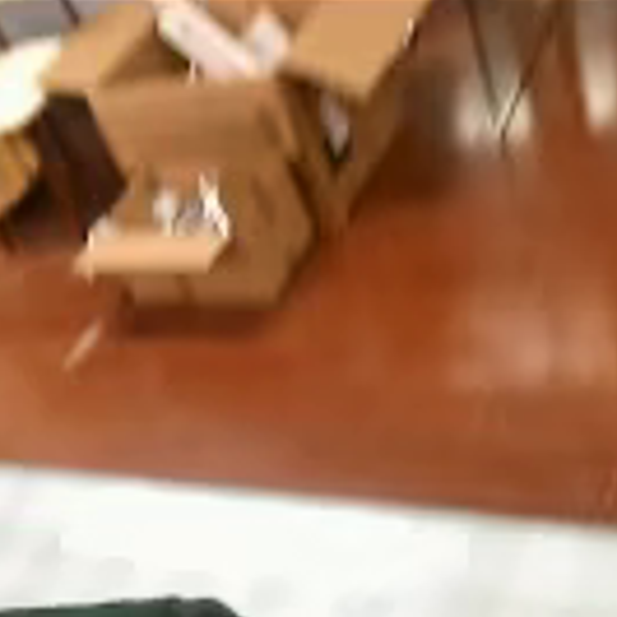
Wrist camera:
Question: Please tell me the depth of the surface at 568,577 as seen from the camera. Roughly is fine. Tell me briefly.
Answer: The distance from the camera to the surface at 568,577 is 71cm.

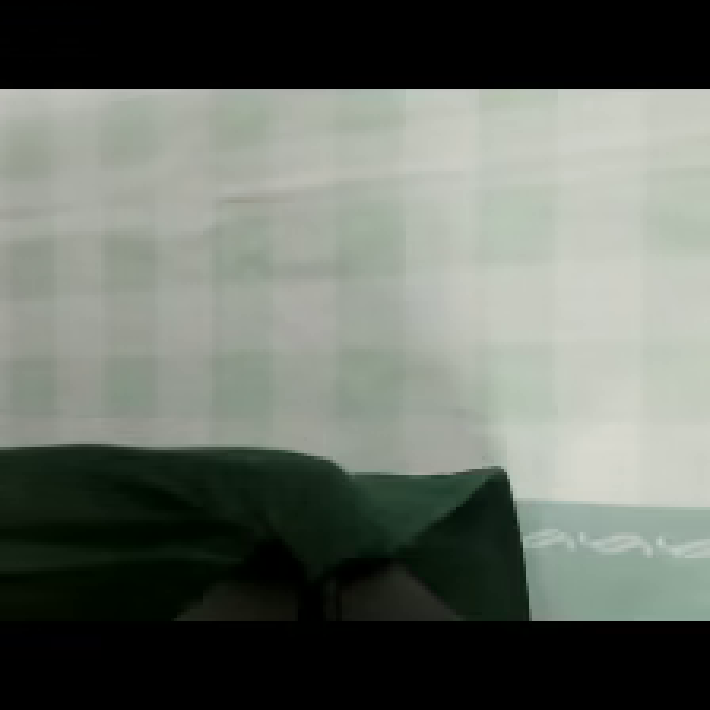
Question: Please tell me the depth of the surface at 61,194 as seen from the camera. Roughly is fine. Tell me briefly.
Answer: The distance from the camera to the surface at 61,194 is 48cm.

